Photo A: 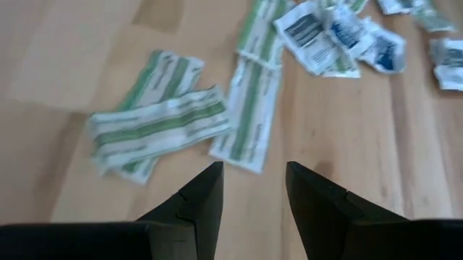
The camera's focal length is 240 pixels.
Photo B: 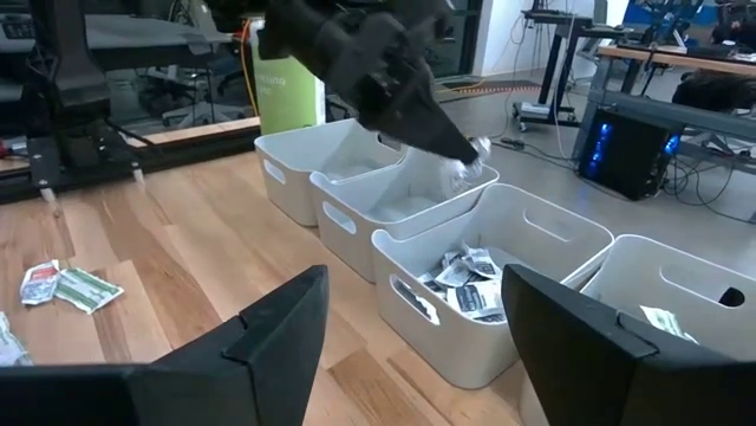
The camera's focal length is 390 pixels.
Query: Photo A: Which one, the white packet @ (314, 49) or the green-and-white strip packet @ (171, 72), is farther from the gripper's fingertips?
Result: white packet
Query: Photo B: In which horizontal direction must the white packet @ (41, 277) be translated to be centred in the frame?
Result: right
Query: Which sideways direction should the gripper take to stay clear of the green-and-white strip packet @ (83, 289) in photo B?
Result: right
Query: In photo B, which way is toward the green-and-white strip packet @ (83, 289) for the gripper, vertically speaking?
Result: down
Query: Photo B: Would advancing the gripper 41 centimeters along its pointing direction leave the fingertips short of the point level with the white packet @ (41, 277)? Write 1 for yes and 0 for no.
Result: 0
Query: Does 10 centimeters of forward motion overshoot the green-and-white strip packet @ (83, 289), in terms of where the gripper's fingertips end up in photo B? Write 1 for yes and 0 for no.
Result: 0
